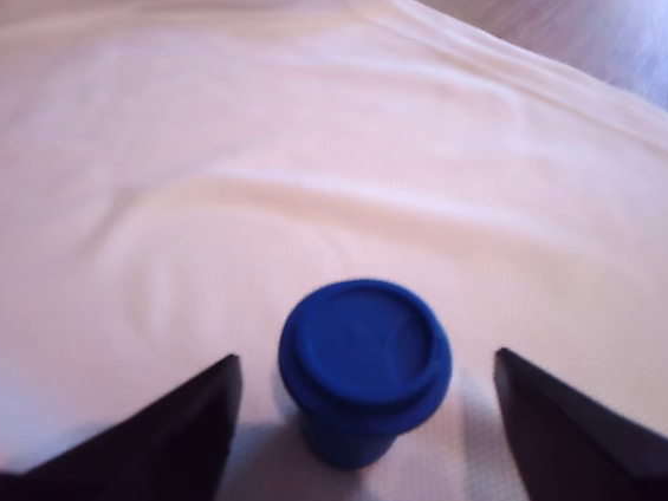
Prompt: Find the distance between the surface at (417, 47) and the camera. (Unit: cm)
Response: About 29.6 cm

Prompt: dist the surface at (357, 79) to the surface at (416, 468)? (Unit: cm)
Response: About 19.0 cm

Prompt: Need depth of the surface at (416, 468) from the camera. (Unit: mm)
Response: About 142 mm

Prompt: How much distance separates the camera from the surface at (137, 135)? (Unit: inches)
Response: About 8.6 in

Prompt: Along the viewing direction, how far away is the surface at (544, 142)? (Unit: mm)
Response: About 249 mm

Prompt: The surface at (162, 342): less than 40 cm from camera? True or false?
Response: True

